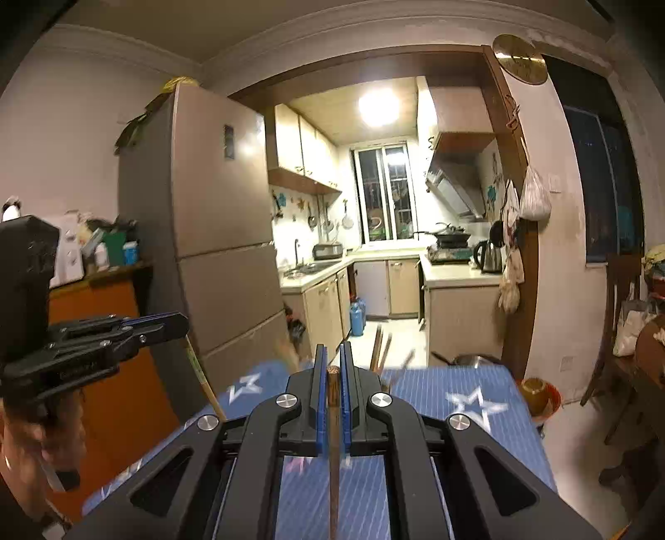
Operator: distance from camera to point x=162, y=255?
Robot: Looks like 31 inches.
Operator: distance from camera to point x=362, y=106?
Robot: Looks like 81 inches.
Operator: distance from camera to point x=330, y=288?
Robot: Looks like 86 inches.
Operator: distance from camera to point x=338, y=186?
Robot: Looks like 123 inches.
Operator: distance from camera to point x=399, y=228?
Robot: Looks like 132 inches.
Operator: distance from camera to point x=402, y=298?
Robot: Looks like 115 inches.
